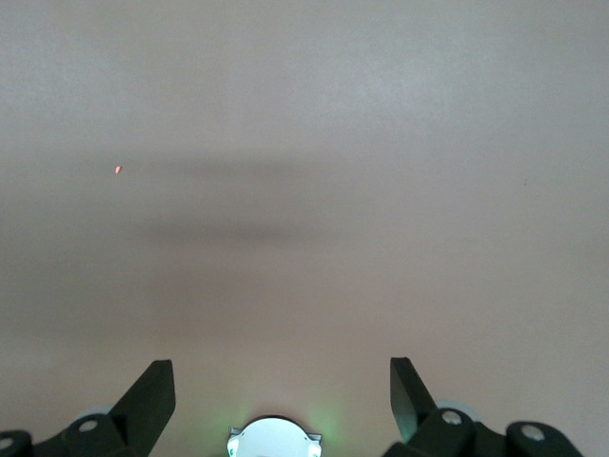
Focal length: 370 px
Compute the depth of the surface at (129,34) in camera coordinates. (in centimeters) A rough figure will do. 53 cm
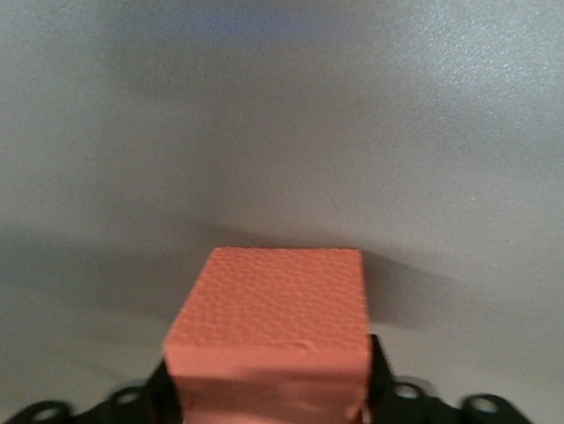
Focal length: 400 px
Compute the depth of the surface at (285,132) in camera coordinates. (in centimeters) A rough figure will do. 14 cm
